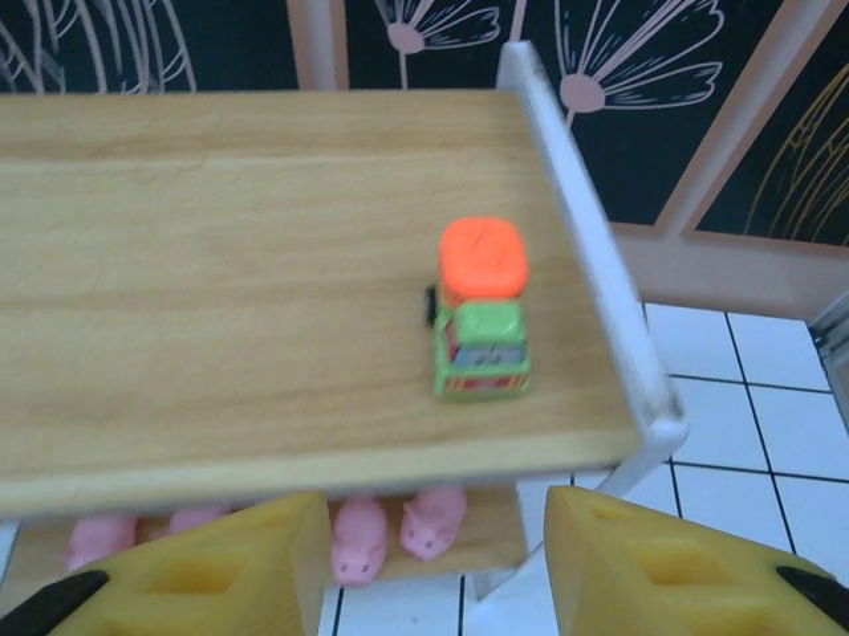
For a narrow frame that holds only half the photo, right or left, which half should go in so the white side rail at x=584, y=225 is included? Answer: Right.
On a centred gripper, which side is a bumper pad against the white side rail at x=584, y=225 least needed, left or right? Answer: Left.
